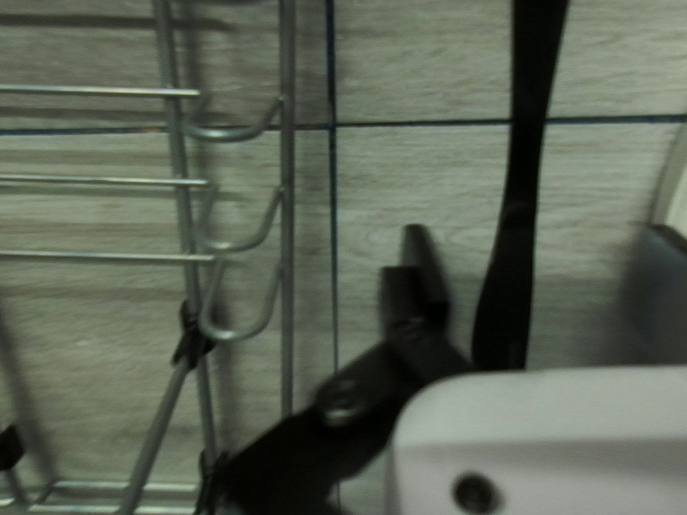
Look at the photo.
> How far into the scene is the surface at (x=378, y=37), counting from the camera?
149 mm
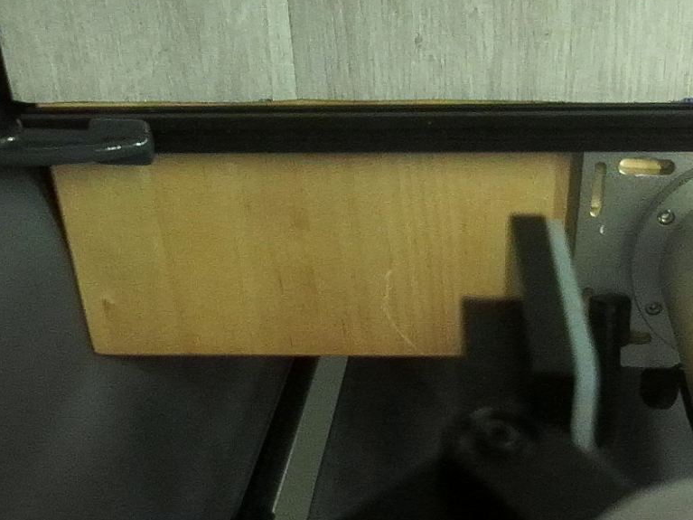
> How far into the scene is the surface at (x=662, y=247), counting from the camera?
505 mm
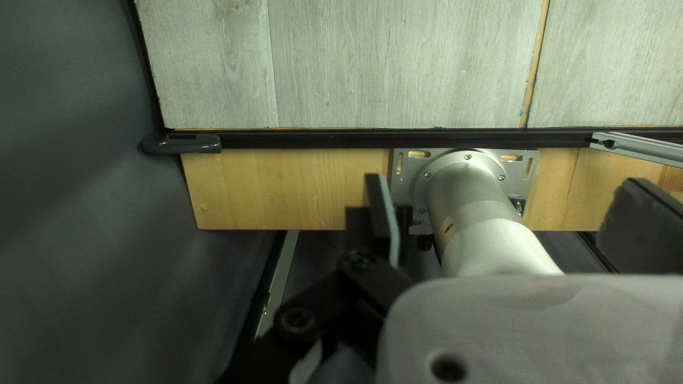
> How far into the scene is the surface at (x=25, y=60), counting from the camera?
333 mm
